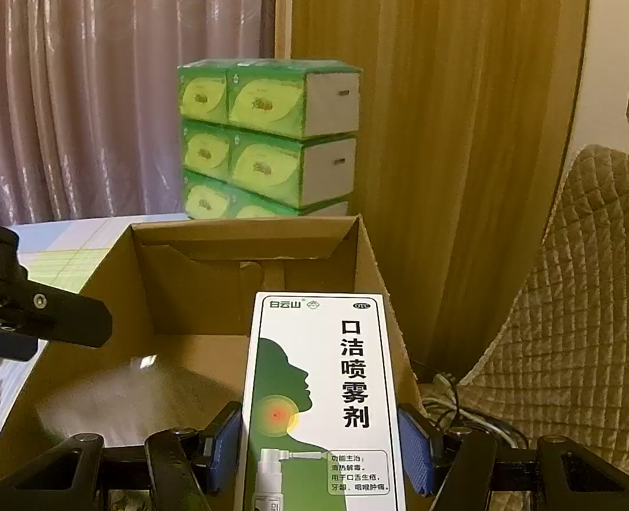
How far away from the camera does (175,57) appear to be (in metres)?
1.323

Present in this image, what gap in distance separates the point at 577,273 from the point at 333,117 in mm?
438

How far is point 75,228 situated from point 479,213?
71.9cm

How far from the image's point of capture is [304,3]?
1.854 ft

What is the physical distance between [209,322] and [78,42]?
1386 millimetres

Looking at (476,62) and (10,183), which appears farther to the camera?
(10,183)

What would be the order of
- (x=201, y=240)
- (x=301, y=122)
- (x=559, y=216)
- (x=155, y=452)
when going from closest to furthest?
(x=155, y=452) < (x=201, y=240) < (x=301, y=122) < (x=559, y=216)

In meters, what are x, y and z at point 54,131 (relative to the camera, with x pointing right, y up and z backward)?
(-0.944, 0.482, -1.343)

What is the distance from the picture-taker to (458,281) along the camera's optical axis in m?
0.827

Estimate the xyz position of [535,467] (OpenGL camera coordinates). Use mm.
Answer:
(48, -44, -76)

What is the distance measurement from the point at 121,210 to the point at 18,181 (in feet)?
1.516

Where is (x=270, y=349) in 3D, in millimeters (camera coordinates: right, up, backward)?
(-15, -33, -148)

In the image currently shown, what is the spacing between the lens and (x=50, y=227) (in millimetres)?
682

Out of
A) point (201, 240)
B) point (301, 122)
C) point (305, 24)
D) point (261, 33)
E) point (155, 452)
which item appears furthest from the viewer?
point (261, 33)

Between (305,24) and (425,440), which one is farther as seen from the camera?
(305,24)

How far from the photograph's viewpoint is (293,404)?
132 mm

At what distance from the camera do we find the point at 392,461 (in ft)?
0.380

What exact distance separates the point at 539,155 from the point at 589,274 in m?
0.257

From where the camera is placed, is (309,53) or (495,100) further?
(495,100)

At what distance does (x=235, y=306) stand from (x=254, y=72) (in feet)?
0.895

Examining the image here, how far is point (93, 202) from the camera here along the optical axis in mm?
1524

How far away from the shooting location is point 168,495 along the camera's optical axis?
64 millimetres

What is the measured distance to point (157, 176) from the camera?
1545 mm
